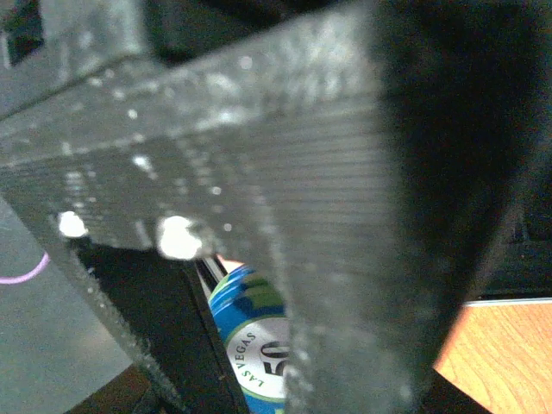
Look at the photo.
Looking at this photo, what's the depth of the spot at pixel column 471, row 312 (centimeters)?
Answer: Around 34.5 cm.
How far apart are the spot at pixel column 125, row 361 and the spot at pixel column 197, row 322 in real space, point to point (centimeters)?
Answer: Around 42.0 cm.
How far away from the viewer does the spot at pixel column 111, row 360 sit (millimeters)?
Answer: Looks like 409 mm.
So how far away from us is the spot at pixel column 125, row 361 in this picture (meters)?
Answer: 0.407 m.
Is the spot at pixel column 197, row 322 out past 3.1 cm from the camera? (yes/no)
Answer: Yes
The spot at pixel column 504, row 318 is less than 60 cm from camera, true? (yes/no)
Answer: Yes
